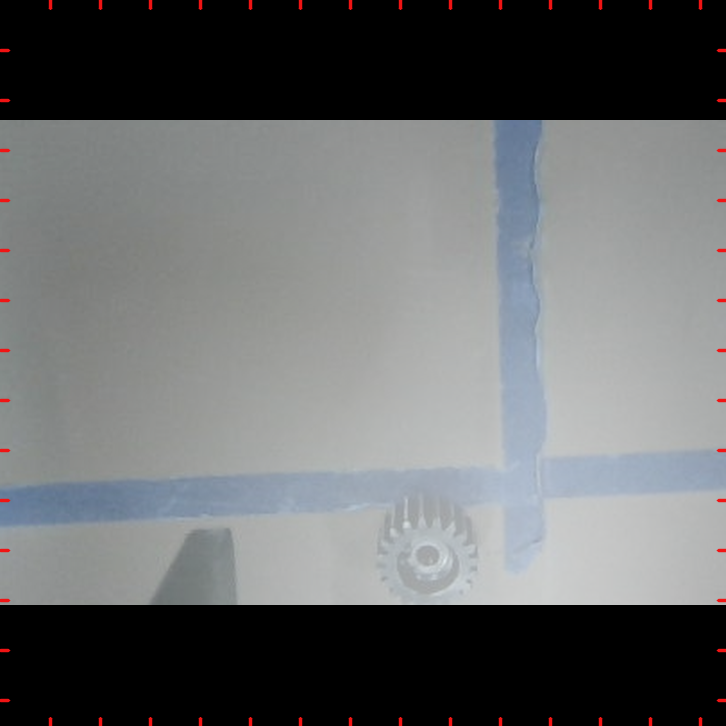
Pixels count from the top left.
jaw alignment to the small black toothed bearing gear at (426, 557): 1.1 cm left, then 1.3 cm down
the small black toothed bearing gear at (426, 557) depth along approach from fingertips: 1.9 cm
